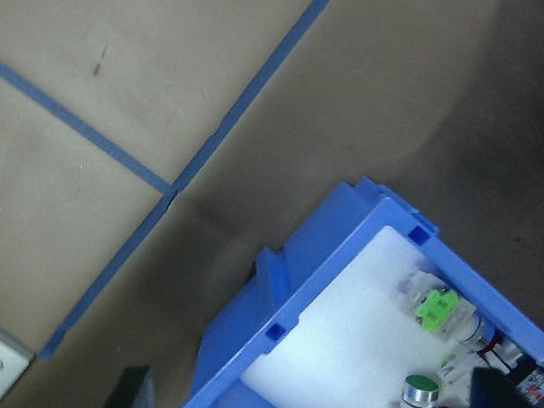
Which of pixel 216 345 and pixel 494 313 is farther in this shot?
pixel 216 345

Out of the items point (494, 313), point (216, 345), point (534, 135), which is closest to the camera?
point (494, 313)

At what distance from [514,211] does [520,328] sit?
15.4 cm

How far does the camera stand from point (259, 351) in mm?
299

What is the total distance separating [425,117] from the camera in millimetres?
411

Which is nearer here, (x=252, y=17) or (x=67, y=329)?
(x=252, y=17)

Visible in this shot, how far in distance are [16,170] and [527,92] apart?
400mm

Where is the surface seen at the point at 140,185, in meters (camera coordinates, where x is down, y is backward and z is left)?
(-0.015, -0.414, 0.104)

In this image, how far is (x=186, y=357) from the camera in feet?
1.475

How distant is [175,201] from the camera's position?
0.419m

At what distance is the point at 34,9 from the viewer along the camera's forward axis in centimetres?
38.3

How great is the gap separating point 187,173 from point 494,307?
238 mm

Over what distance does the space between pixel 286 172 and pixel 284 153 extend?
15mm

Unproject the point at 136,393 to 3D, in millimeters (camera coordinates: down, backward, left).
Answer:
(46, -126, 33)

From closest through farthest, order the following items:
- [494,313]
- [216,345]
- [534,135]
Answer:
1. [494,313]
2. [216,345]
3. [534,135]

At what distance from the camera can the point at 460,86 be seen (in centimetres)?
40.7

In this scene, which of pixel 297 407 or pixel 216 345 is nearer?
pixel 216 345

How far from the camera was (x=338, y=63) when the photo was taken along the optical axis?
0.400 m

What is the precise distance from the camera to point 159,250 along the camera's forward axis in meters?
0.427

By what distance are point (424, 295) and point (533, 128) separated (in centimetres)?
15.7

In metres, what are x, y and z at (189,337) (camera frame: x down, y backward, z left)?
(0.114, -0.445, 0.070)

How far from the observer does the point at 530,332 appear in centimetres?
30.2

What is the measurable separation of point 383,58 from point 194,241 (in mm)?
204
